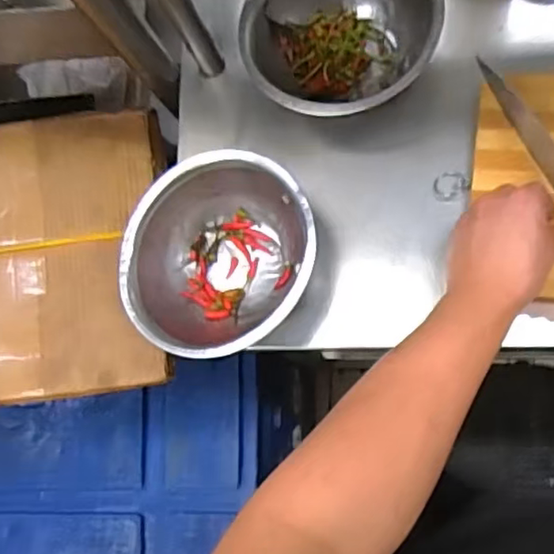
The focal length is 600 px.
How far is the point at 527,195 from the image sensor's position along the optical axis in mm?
434

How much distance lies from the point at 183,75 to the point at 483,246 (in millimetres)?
367

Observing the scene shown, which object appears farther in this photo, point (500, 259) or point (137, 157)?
point (137, 157)

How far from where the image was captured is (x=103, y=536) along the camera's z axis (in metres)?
0.865

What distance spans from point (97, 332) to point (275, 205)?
9.05 inches

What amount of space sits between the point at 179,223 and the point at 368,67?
0.238m

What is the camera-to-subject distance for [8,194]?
27.38 inches

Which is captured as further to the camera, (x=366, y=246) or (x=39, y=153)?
(x=39, y=153)

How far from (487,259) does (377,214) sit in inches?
6.43

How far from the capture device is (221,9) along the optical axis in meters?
0.657

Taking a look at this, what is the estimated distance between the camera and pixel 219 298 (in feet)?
1.906

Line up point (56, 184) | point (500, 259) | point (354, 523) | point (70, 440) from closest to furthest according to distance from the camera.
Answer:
point (354, 523), point (500, 259), point (56, 184), point (70, 440)

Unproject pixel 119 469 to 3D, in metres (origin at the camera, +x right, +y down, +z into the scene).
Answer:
(-0.227, 0.283, 0.879)

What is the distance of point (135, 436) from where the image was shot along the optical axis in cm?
88.3

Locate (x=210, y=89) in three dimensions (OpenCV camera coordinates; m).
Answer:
(-0.065, -0.189, 0.649)

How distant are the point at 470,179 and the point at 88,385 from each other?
16.85 inches

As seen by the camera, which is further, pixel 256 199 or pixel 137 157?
pixel 137 157

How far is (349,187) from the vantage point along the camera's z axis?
594 millimetres

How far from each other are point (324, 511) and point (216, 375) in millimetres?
577

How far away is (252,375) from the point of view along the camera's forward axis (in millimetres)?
863

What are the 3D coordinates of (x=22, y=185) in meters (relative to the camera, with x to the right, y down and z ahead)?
(-0.268, -0.094, 0.689)

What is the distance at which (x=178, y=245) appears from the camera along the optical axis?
1.924ft

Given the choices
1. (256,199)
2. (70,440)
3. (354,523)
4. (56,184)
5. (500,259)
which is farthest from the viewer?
(70,440)
